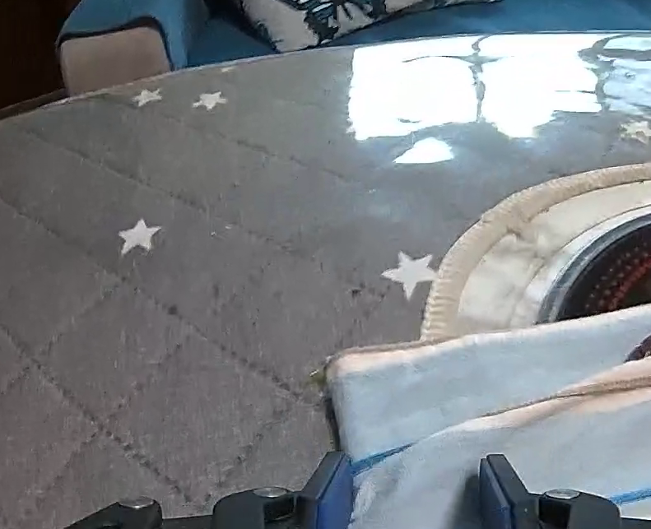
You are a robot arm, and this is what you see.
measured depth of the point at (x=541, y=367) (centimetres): 19.7
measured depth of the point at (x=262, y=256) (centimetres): 27.2
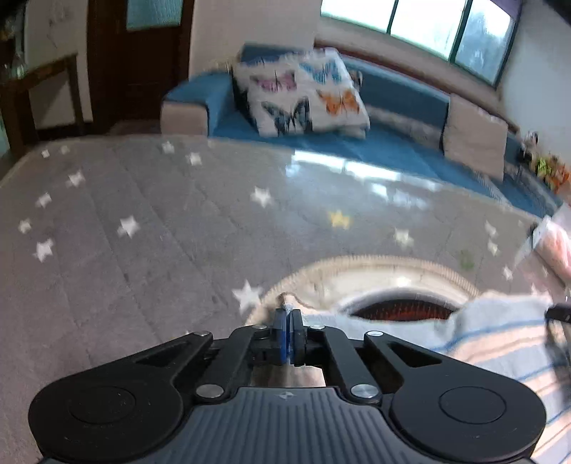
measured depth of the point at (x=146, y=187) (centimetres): 26.5
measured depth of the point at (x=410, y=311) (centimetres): 21.9
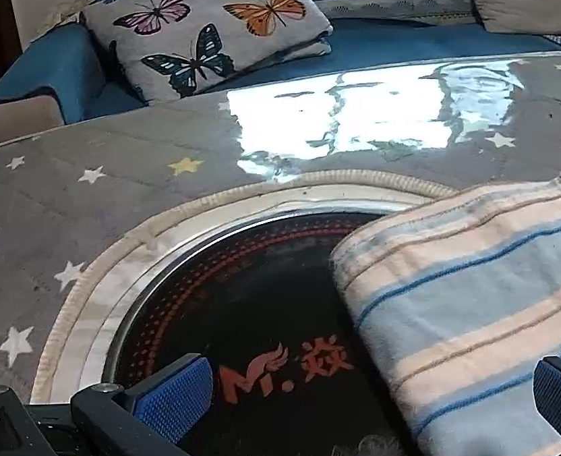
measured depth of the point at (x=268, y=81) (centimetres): 134.0
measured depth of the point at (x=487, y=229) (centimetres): 24.8
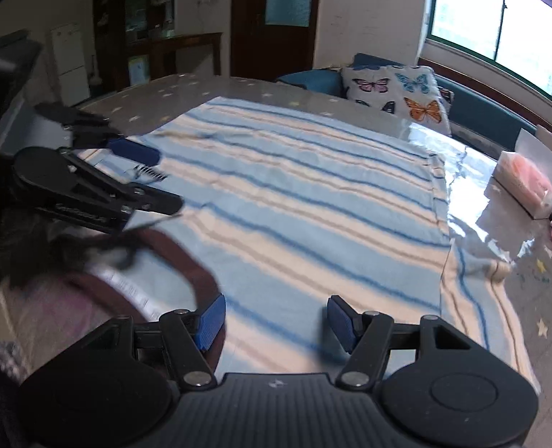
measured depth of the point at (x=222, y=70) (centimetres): 236.1
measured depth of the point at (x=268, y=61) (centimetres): 222.8
